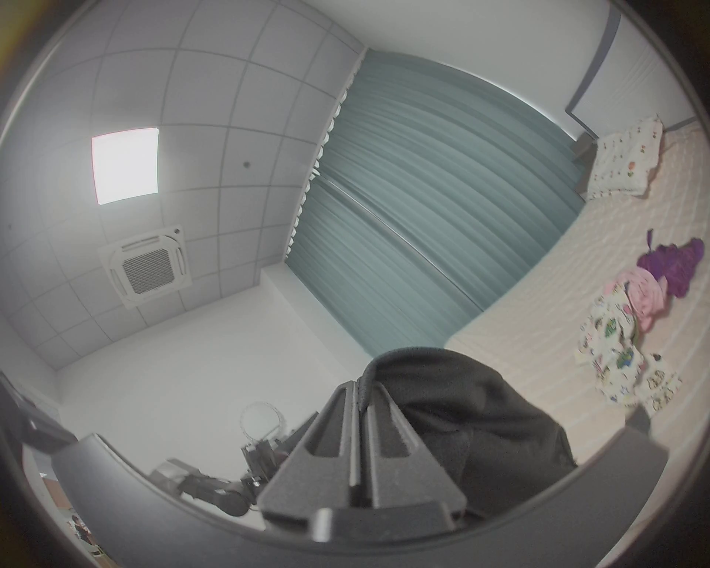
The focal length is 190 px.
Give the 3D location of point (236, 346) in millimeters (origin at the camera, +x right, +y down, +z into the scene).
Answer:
(-1633, 855, 2319)

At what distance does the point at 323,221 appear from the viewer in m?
2.479

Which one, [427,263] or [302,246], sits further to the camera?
[302,246]

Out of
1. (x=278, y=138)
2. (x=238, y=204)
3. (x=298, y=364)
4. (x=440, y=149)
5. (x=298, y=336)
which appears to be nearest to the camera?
(x=440, y=149)

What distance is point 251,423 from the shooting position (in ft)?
5.832

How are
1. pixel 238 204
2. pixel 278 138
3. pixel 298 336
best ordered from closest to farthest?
1. pixel 278 138
2. pixel 238 204
3. pixel 298 336

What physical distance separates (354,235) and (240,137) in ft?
5.298

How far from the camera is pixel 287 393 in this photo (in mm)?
2216

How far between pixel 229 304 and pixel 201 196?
1.739 meters

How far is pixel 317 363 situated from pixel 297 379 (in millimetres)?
376

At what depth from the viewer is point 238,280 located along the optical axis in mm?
2735

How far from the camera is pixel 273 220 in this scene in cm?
247.9

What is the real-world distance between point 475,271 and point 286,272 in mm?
2762

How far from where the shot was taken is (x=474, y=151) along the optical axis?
4.075 ft

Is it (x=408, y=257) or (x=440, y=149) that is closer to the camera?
(x=440, y=149)

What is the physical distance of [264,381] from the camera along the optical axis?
2.198 meters

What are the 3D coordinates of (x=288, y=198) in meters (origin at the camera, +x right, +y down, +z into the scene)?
(-0.898, -1.181, 2.404)

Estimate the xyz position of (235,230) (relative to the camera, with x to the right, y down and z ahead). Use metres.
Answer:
(-1.485, -0.678, 2.107)

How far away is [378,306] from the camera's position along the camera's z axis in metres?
2.377

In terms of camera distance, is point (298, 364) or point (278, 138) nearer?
point (278, 138)

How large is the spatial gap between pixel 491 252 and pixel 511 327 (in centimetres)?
88.0

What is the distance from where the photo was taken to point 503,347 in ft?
2.482

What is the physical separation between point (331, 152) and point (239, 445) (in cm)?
357.2
